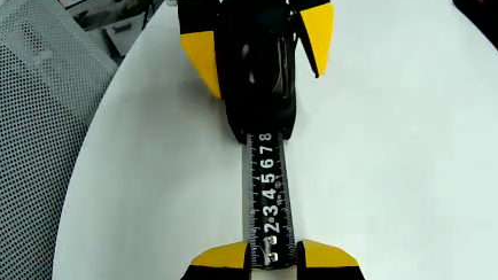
Question: I'd like to know the width of the black tape measure.
Answer: 0.9 inches.

